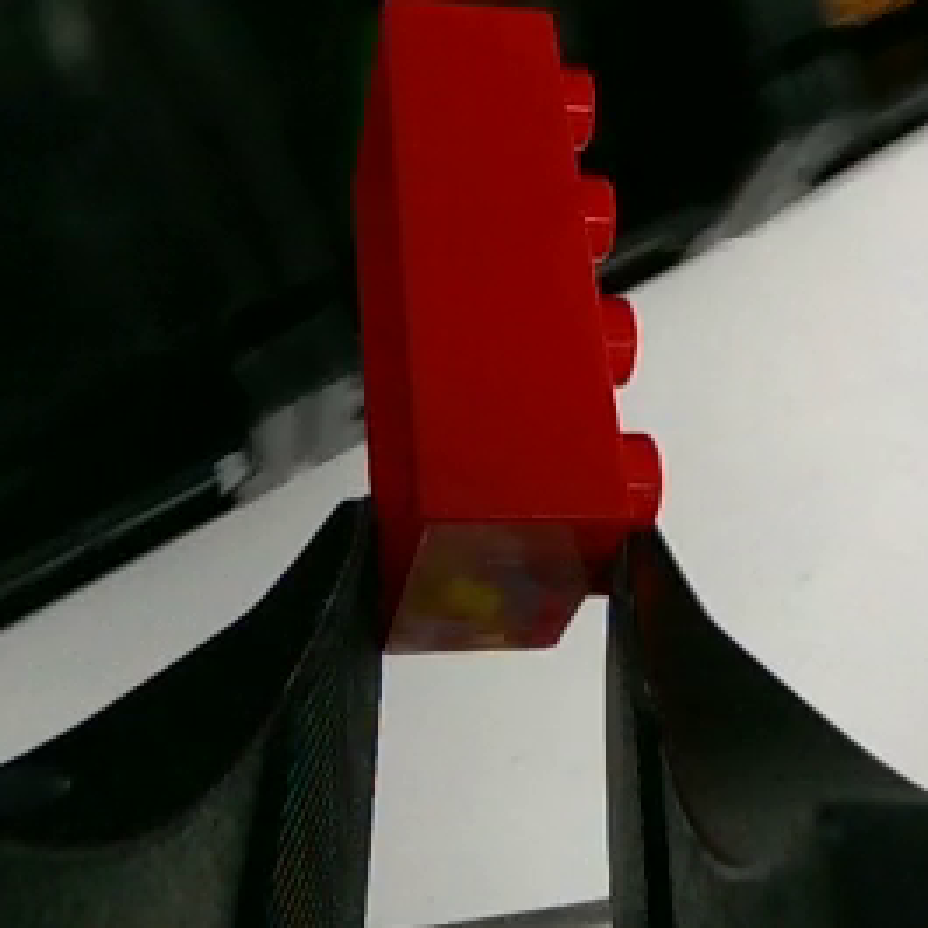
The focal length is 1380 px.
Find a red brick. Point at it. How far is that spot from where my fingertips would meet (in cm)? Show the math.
Where the fingertips would meet: at (501, 522), depth ≈ 14.9 cm
Red brick: at (495, 351), depth ≈ 12.6 cm
Forward = object depth − fingertip depth = 12.6 − 14.9 = -2.3 cm
Right of the fingertips ≈ 0.0 cm
Down from the fingertips ≈ -1.8 cm
Distance = √(forward² + right² + down²) = √((-2.3)² + 0.0² + (-1.8)²) = 2.9 cm
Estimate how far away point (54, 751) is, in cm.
8.3
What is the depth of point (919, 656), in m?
0.463
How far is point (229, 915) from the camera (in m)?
0.071
